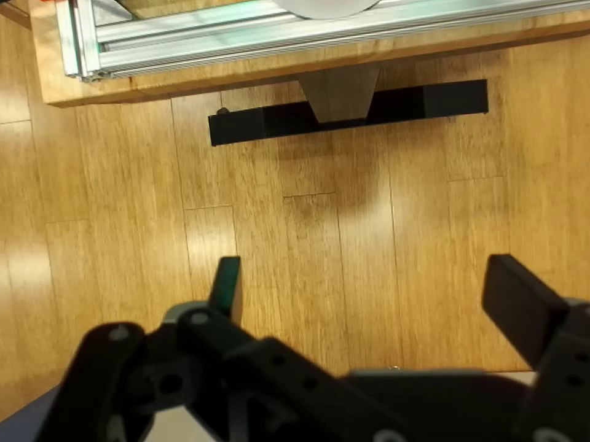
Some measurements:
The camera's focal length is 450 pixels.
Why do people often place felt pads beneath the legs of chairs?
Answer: Felt pads help to prevent the chair legs from scratching the floor.
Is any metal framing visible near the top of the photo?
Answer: Yes, silver metal framing is visible there.
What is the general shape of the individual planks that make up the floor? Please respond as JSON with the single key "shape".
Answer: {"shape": "rectangular"}
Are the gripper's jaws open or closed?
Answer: Open
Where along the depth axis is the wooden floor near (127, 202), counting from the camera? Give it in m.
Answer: 1.28 metres
